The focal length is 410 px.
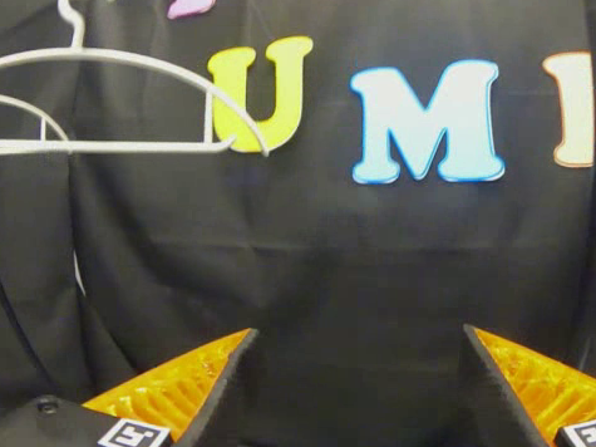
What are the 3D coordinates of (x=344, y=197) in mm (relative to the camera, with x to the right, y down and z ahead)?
(105, -66, 904)

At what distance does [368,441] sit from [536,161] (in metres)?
1.003

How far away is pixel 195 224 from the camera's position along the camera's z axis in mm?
1013

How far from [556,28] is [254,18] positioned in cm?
77.0

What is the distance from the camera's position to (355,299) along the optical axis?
3.097ft

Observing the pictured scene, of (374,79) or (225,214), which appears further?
(225,214)

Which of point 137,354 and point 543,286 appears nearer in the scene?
point 543,286

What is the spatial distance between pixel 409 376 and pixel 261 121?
0.822m

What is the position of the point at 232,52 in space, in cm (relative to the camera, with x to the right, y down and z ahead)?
(-18.7, -49.9, 95.5)

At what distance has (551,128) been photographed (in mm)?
716

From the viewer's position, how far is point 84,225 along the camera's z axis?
1.058 m

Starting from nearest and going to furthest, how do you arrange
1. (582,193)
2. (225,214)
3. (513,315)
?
1. (582,193)
2. (513,315)
3. (225,214)

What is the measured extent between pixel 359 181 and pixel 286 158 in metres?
0.184

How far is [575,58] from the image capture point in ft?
2.173

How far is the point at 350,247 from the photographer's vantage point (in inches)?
36.24

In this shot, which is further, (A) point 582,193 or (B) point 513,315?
(B) point 513,315

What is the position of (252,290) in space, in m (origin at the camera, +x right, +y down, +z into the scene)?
(-0.117, 0.195, 1.006)

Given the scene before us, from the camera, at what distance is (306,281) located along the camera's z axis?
969mm

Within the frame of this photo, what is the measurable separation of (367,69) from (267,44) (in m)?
0.276

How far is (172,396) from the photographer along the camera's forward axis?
10.8 cm

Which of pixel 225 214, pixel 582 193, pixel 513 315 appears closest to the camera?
pixel 582 193

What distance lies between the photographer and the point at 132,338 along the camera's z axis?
1.105 metres

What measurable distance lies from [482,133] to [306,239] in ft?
1.595
